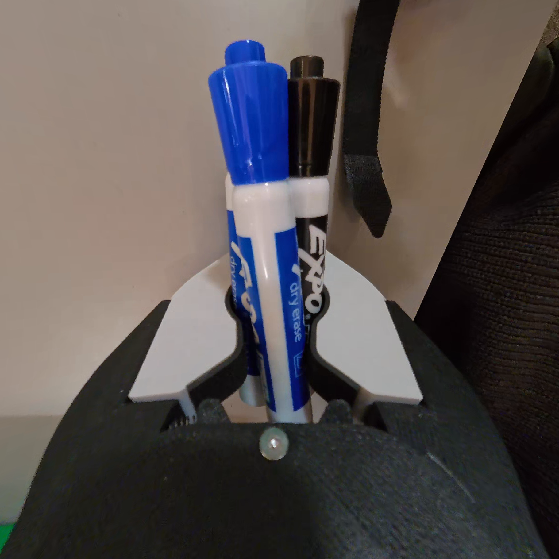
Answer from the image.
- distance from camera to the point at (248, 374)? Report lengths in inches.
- 3.8 in
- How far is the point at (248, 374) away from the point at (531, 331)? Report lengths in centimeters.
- 19.8 cm
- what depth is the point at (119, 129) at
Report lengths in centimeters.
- 11.7 cm
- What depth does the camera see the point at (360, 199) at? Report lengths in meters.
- 0.143 m
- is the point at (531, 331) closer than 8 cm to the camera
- No
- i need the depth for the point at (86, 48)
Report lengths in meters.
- 0.106 m
